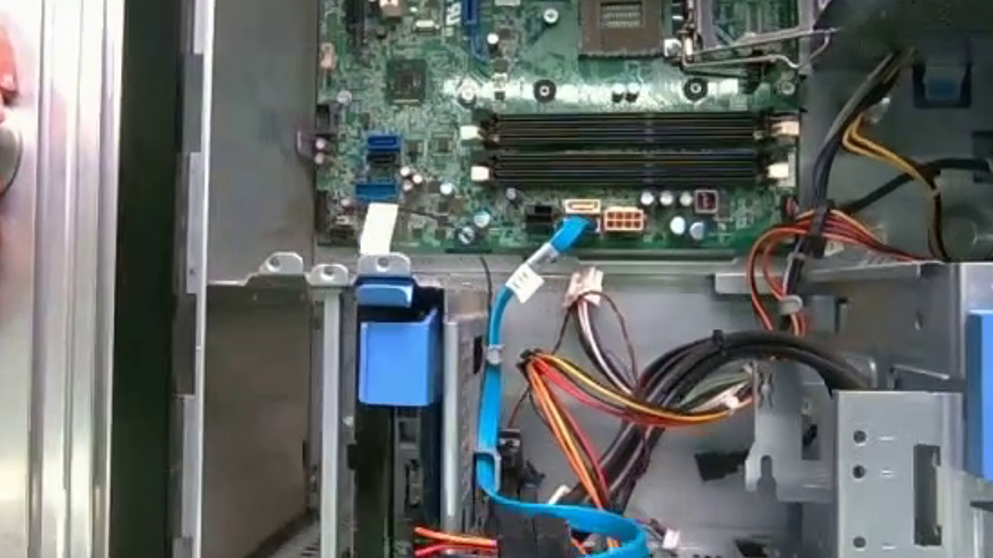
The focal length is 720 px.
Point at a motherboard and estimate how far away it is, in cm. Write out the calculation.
Position in the image: (566, 4)
Edges: (322, 36), (806, 39)
Size in the image = √((806 − 322)² + (39 − 36)²) = 484 px
True size ≈ 24.2 cm
Depth = focal length × true size ÷ size in the image = 720 × 24.2 ÷ 484 = 36.0 cm
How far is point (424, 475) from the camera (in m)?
0.232
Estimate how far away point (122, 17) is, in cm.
22.4
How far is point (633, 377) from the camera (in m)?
0.362
